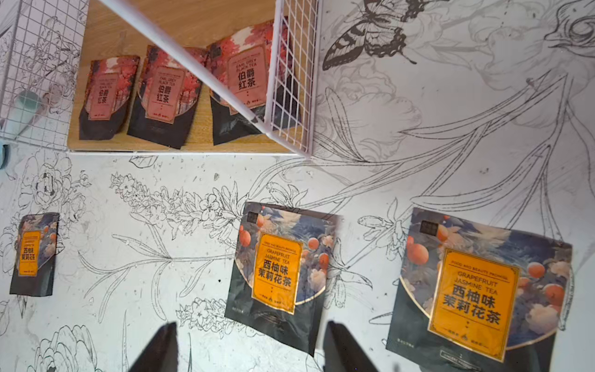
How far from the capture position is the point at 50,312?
0.332m

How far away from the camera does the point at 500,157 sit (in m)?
0.216

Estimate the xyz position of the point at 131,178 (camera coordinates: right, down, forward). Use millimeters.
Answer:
(-178, -8, 312)

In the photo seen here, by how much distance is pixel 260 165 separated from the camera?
0.267 m

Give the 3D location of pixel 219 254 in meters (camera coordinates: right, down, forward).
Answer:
(-0.070, 0.055, 0.272)

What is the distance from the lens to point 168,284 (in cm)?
28.5

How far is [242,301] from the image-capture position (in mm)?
260

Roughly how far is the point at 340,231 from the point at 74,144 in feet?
1.022

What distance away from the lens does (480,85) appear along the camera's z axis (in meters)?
0.222

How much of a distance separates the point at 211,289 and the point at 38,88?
37.4 cm

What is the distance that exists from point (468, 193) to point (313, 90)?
0.126m

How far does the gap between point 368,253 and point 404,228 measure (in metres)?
0.029

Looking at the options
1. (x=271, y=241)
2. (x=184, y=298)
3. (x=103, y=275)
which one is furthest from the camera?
(x=103, y=275)

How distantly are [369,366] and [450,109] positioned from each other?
0.621 ft

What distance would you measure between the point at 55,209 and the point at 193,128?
0.745 feet

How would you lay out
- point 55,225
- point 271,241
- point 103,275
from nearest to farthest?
point 271,241 < point 103,275 < point 55,225

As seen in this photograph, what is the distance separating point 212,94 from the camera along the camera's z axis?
0.271 m

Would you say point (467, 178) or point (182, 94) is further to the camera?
point (182, 94)

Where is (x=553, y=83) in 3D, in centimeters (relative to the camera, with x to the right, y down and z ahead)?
(15.1, -5.8, 21.1)

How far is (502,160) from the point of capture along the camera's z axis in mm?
216

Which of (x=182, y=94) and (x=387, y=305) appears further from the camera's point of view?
(x=182, y=94)

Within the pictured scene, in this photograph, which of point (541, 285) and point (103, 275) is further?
point (103, 275)

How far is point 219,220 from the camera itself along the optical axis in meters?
0.275
